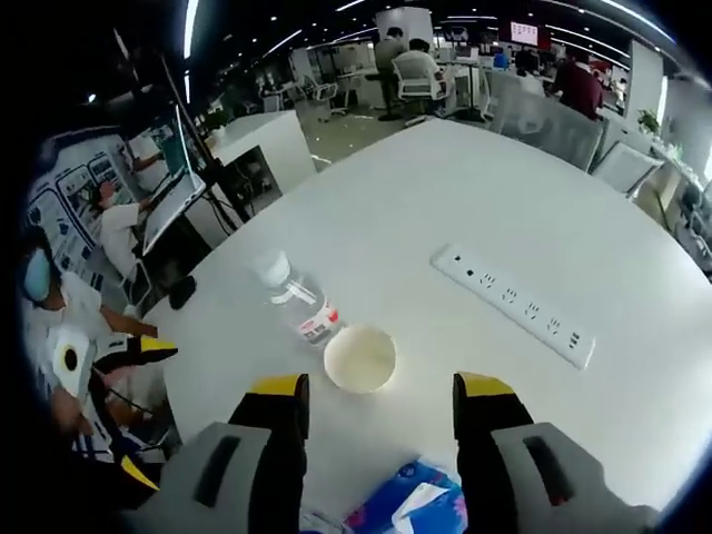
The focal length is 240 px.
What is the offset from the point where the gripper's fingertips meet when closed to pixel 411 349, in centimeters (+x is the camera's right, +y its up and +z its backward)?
(3.3, -4.9, -17.1)

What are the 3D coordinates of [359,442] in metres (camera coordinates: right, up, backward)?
(-0.021, -0.210, -0.234)

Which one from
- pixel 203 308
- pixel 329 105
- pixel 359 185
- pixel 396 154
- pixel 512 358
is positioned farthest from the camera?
pixel 329 105

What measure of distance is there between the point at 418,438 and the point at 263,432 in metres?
0.240

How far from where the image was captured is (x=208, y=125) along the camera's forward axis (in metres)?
2.133

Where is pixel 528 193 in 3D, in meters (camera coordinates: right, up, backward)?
(0.355, 0.183, -0.449)

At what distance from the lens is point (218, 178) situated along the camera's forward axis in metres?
0.622

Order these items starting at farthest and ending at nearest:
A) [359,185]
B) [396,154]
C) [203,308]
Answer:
[396,154]
[359,185]
[203,308]

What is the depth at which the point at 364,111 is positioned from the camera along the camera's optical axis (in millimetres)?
3481

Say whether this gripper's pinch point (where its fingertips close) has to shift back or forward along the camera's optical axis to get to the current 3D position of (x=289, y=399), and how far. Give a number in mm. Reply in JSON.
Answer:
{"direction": "back", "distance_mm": 47}

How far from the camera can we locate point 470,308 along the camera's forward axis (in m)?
0.319

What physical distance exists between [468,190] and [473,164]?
0.446 feet

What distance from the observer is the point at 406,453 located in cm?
21.7

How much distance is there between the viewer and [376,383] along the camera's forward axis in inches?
8.08

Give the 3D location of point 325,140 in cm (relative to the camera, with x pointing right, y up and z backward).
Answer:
(-70.7, 177.4, -280.3)

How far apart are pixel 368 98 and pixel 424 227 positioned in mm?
4205

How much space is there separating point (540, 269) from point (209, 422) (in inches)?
24.16

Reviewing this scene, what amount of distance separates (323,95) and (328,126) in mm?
821

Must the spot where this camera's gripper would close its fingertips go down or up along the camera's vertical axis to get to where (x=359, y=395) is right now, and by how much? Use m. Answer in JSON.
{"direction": "down", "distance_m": 0.104}

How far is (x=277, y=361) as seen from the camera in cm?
31.6

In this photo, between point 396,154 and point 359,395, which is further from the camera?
point 396,154

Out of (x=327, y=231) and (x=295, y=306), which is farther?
(x=327, y=231)

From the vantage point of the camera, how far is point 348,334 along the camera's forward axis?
0.790 ft

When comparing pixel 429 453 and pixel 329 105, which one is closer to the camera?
pixel 429 453

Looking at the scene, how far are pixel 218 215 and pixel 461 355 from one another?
1.878 m

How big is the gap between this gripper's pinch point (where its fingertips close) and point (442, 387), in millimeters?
176

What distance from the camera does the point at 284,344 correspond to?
0.332 meters
